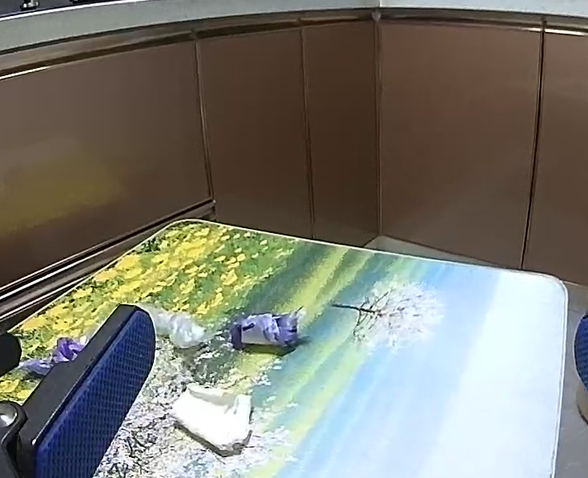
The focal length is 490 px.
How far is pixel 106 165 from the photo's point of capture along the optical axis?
761mm

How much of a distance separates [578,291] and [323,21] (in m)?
0.943

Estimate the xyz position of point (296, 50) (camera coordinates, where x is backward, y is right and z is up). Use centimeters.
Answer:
(-102.1, 0.0, 40.6)

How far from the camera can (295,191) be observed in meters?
1.150

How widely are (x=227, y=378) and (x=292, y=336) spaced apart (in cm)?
7.9

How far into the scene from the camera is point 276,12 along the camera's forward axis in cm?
92.4

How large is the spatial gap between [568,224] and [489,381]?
33.39 inches

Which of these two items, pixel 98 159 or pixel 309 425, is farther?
pixel 98 159

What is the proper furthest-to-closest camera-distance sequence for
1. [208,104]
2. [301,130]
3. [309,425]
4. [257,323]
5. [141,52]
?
[301,130] > [208,104] > [141,52] > [257,323] > [309,425]

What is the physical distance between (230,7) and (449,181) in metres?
0.741

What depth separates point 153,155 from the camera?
829 millimetres

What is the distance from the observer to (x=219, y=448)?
0.385 meters

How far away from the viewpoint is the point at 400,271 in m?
0.606

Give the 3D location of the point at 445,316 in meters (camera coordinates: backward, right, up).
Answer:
(-0.516, 0.161, -0.087)

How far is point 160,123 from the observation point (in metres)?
0.817

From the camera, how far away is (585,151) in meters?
0.988

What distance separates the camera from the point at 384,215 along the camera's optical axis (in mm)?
1457

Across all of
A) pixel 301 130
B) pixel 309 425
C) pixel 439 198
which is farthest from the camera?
pixel 439 198

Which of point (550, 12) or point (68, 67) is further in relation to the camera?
point (550, 12)

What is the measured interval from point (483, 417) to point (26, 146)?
672 millimetres

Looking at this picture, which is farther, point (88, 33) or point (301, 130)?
point (301, 130)

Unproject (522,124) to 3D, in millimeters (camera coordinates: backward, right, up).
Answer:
(-1065, 544, 266)

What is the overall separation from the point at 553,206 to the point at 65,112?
42.41 inches
